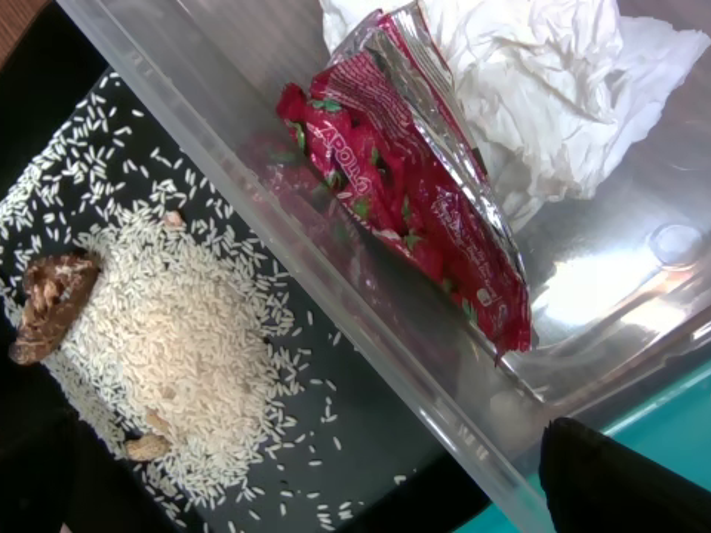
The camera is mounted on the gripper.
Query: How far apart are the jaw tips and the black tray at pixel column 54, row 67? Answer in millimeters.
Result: 217
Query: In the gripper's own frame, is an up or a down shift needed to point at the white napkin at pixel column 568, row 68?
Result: up
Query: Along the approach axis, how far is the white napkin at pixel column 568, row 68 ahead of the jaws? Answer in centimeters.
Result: 10.2
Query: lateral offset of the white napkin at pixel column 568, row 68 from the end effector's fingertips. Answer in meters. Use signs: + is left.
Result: -0.085
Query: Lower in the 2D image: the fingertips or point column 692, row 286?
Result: the fingertips
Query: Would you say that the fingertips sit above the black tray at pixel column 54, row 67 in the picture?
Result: no
